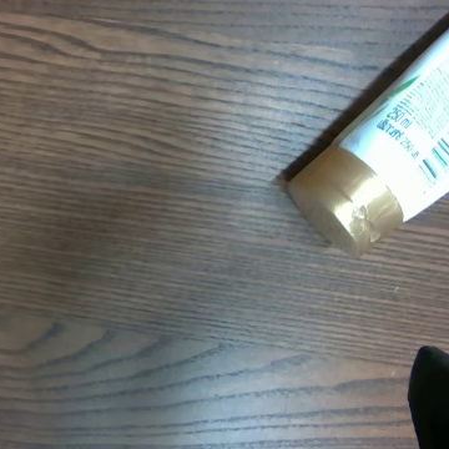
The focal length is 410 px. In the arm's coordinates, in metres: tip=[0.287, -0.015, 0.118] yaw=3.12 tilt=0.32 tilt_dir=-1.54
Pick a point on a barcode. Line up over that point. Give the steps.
Barcode: pixel (435, 166)
Where the gripper would land: (195, 255)
Error right in the picture: about 0.101 m
Error up in the picture: about 0.049 m
Picture right, in the arm's axes = (cos(yaw), sin(yaw)) = (cos(3.12), sin(3.12)) = (-1.000, 0.022)
Picture up, in the arm's axes = (-sin(yaw), cos(yaw)) = (-0.022, -1.000)
Move = error right * picture right + error up * picture up = 0.101 * (-1.000, 0.022) + 0.049 * (-0.022, -1.000) = (-0.102, -0.047) m
Goal = tip + move = (0.287, -0.015) + (-0.102, -0.047) = (0.185, -0.062) m
Length of the move = sqrt((-0.102)^2 + (-0.047)^2) = 0.112 m
Already lined up (within 0.02 m)? 0.112 >= 0.02, so no
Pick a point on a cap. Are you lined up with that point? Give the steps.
Cap: pixel (342, 195)
Where the gripper would land: (195, 255)
Error right in the picture: about 0.062 m
Error up in the picture: about 0.036 m
Picture right, in the arm's axes = (cos(yaw), sin(yaw)) = (cos(3.12), sin(3.12)) = (-1.000, 0.022)
Picture up, in the arm's axes = (-sin(yaw), cos(yaw)) = (-0.022, -1.000)
Move = error right * picture right + error up * picture up = 0.062 * (-1.000, 0.022) + 0.036 * (-0.022, -1.000) = (-0.063, -0.035) m
Goal = tip + move = (0.287, -0.015) + (-0.063, -0.035) = (0.224, -0.050) m
Length of the move = sqrt((-0.063)^2 + (-0.035)^2) = 0.072 m
Lined up (within 0.02 m)? 0.072 >= 0.02, so no
